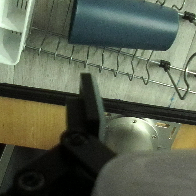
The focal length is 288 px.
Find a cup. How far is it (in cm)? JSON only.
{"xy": [126, 20], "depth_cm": 39.9}
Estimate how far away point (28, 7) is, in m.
0.390
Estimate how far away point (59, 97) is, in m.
0.561
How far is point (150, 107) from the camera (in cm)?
56.1
